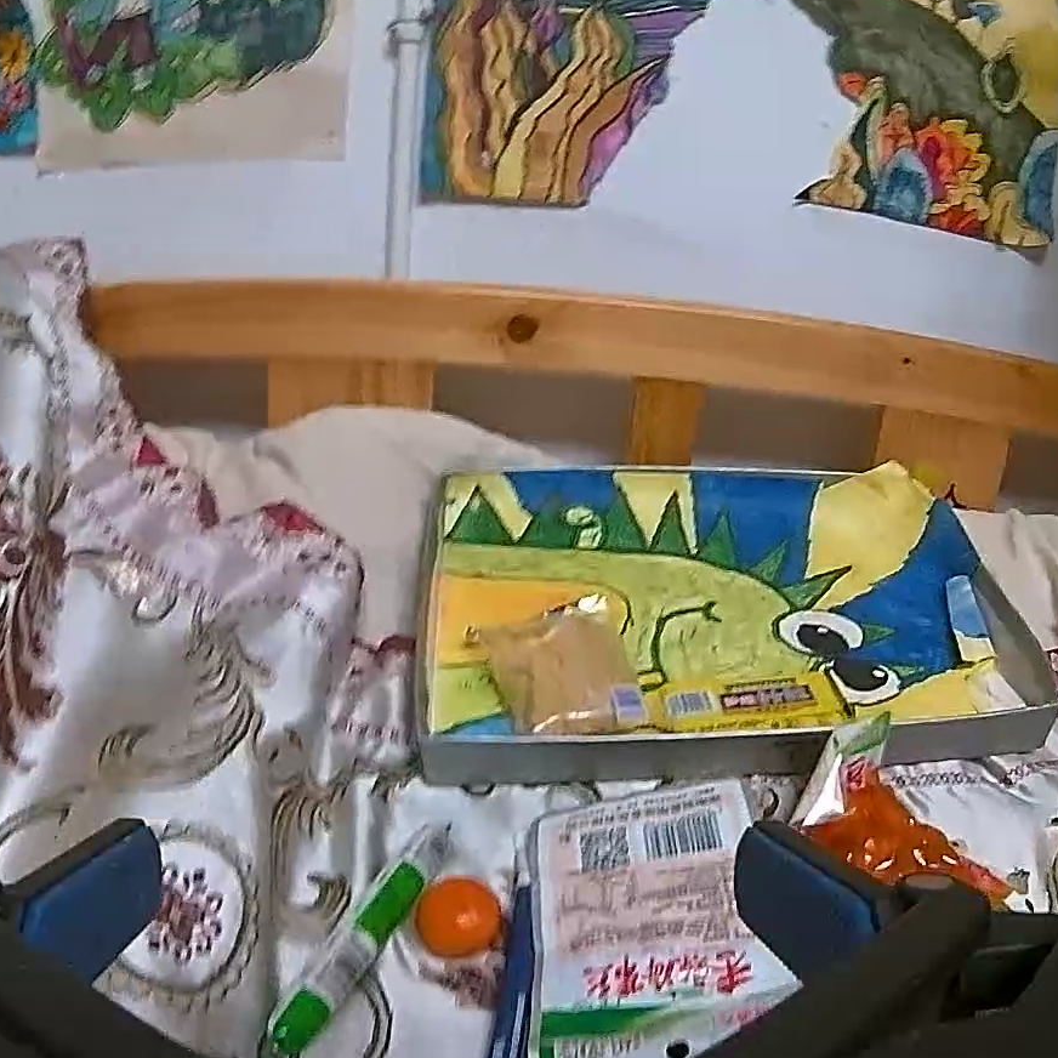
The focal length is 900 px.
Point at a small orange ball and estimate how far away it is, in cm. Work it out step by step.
Location: (459, 915)
Opposite edges: (415, 917), (501, 917)
Apparent span = 501 - 415 = 86 px
Real span: about 3.4 cm
Depth = focal length * real span / apparent span = 900 * 3.4 / 86 = 35.6 cm
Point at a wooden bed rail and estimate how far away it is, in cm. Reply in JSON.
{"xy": [978, 400], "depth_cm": 58.5}
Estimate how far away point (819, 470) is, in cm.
63.5
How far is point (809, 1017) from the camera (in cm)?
6.8
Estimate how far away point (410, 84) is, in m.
0.582
